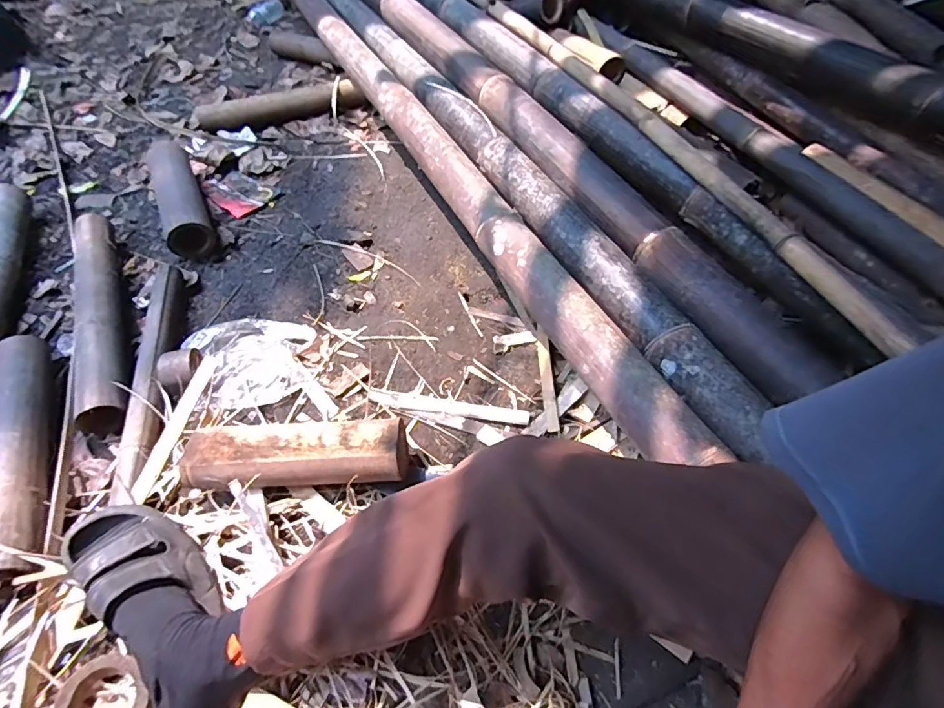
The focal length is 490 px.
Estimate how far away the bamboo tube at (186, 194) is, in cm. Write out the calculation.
Opposite edges: (156, 141), (200, 262)
Actual size ≈ 27.0 cm
Size in pixels = √((200 − 156)² + (262 − 141)²) = 129 px
Depth = focal length × actual size ÷ size in pixels = 490 × 27.0 ÷ 129 = 102.6 cm
